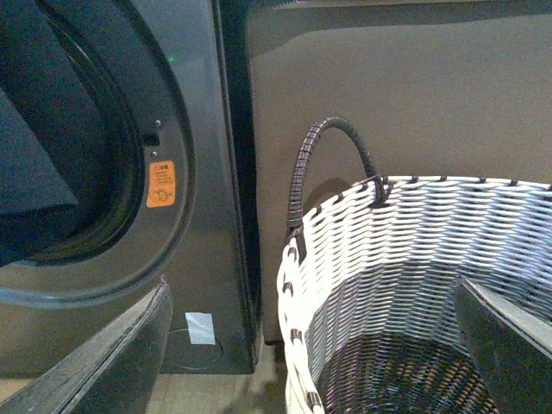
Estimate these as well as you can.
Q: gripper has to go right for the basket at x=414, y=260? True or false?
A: true
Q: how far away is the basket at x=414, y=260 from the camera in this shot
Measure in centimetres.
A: about 43.2 centimeters
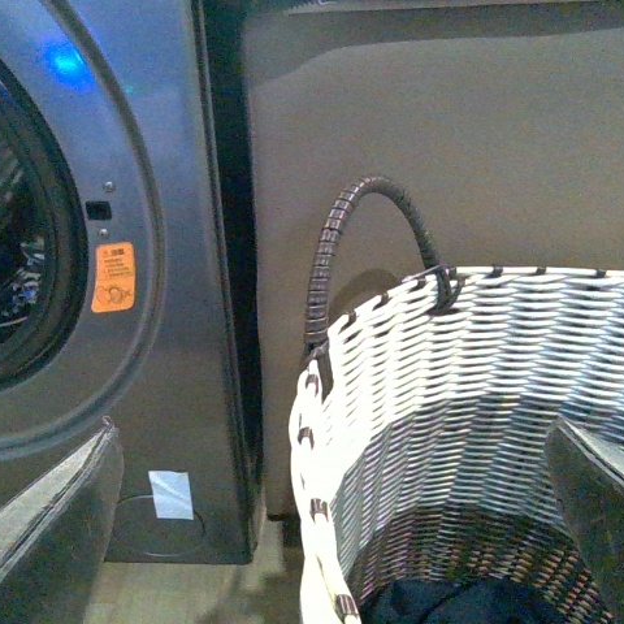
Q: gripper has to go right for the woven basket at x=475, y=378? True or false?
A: true
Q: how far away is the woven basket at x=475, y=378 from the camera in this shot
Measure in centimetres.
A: about 41.7 centimeters
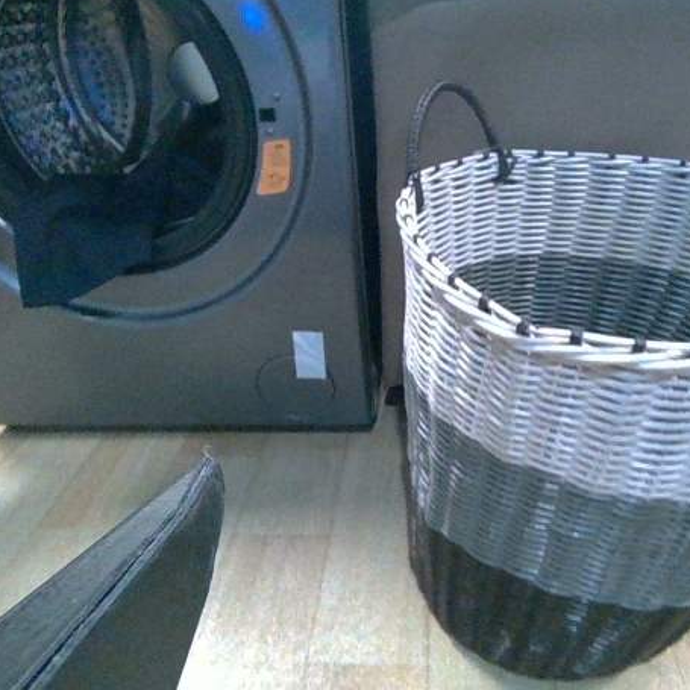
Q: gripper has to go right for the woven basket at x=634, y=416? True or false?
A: true
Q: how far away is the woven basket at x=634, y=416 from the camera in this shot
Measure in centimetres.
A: about 33.9 centimeters
